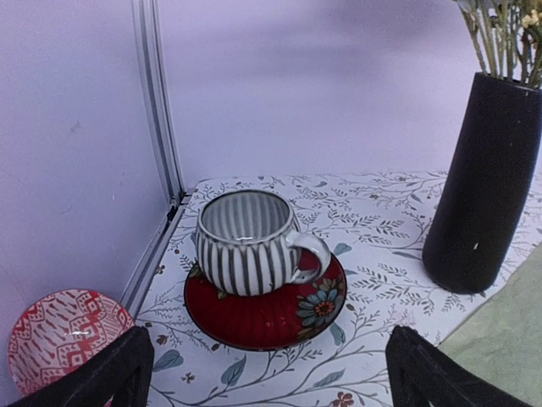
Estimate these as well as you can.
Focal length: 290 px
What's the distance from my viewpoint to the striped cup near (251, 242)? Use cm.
22.5
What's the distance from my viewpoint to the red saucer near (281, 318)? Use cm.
24.5
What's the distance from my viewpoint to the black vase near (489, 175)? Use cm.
19.1
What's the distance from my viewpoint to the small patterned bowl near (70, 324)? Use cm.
20.8
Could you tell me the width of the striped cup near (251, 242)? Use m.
0.091
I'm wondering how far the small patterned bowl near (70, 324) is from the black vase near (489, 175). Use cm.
39.2
